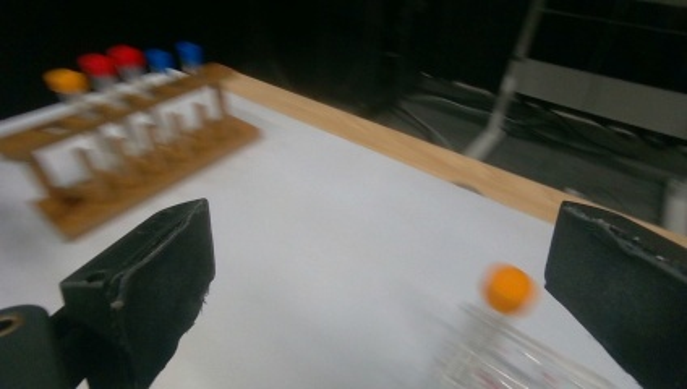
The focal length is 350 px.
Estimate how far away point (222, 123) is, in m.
0.417
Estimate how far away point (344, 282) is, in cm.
29.9
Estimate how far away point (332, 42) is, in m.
1.550
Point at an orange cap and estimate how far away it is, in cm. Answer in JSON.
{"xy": [509, 290], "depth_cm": 15.6}
